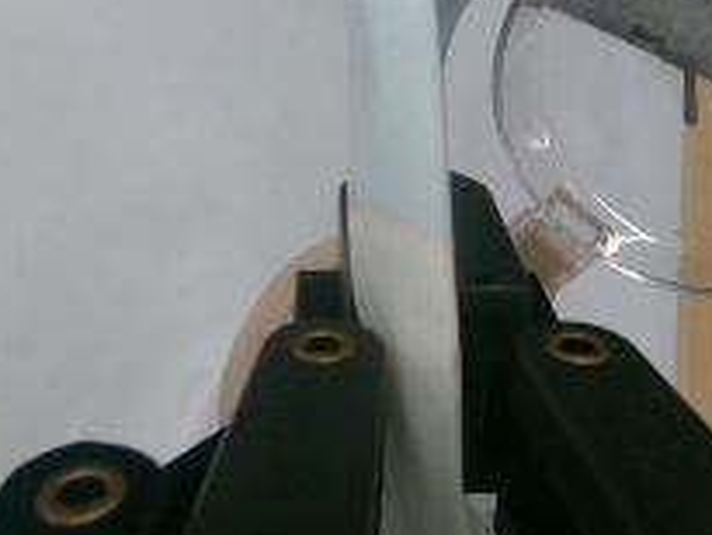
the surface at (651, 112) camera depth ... 13.9 inches
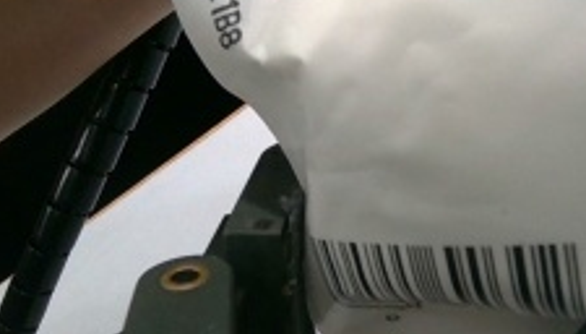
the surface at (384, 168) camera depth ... 2.6 inches
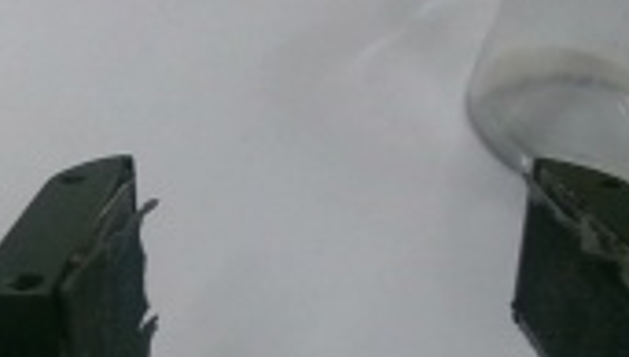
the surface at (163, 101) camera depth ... 9.9 inches
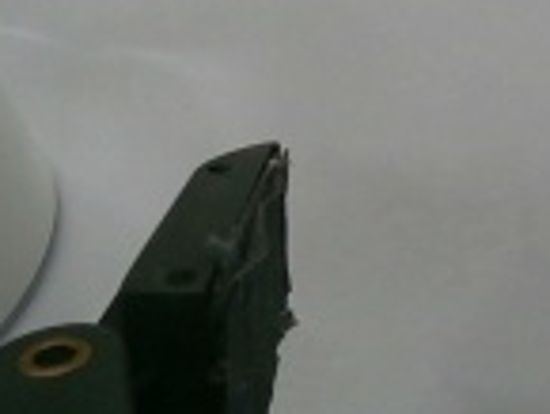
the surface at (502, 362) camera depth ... 5.6 inches
